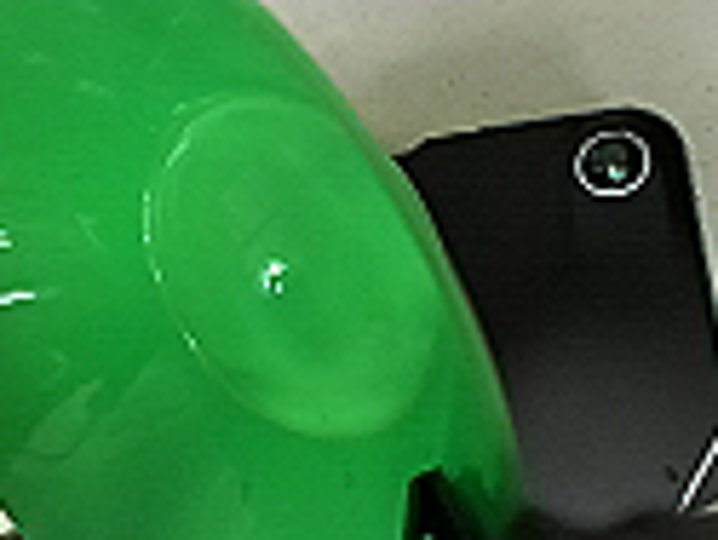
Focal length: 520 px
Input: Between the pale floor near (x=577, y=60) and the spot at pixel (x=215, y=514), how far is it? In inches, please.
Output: 28.1 inches
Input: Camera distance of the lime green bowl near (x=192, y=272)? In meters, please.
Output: 0.193 meters
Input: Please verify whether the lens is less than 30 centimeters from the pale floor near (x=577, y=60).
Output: No
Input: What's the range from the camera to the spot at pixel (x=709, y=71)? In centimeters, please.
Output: 62.5 centimeters
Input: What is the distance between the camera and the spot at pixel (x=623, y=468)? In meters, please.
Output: 0.394 meters
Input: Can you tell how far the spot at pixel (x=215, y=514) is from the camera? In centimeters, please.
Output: 18.8 centimeters
